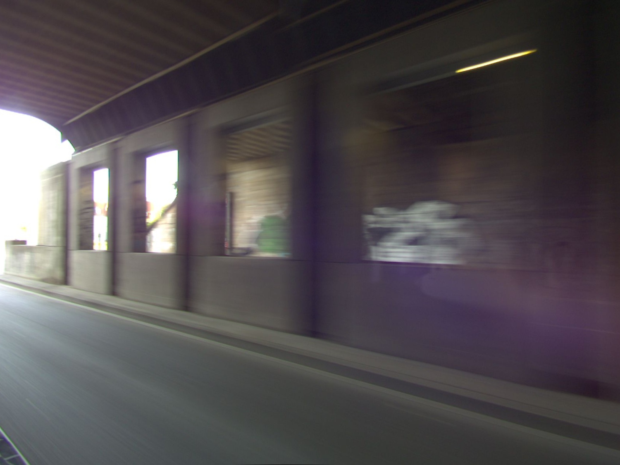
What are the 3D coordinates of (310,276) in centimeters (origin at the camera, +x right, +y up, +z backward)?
(0, -62, -570)

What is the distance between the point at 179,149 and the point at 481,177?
740 centimetres

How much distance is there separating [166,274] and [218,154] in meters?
2.71

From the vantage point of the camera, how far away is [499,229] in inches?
390

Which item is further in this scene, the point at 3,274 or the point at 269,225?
the point at 3,274

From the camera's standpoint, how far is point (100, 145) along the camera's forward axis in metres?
9.70

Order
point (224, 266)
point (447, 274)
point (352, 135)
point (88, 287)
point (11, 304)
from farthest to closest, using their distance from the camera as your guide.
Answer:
point (88, 287)
point (11, 304)
point (224, 266)
point (352, 135)
point (447, 274)

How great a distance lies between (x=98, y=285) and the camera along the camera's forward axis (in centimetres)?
977

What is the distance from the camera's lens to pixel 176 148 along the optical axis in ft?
25.2

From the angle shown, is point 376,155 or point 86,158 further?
point 86,158

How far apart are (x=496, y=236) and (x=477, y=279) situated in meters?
6.49

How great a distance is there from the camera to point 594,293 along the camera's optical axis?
365 cm

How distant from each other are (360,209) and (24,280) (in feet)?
42.3

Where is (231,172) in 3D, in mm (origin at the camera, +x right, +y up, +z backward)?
(-1475, 1098, -7184)

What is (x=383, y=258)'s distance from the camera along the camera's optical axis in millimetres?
4814

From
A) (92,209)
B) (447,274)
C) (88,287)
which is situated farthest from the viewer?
(92,209)

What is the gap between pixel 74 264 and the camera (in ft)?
35.4

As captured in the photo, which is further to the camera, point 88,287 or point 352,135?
point 88,287

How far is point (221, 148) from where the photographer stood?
7.00 m

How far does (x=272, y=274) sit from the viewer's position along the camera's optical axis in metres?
5.93

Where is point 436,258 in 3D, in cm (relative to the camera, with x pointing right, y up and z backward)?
(151, -30, -474)

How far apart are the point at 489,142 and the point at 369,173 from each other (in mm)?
6372

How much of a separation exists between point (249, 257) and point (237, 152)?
220 cm
